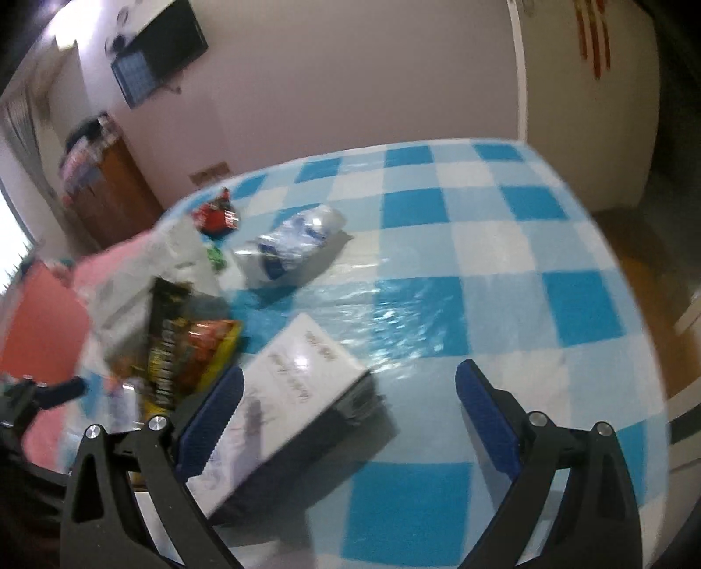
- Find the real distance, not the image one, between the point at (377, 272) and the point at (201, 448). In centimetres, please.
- approx 14.9 centimetres
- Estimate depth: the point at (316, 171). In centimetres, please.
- Its depth is about 31.5 centimetres.
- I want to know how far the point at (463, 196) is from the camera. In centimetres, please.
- About 21.6 centimetres.
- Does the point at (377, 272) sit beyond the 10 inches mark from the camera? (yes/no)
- No.
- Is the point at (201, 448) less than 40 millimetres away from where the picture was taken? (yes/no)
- No.
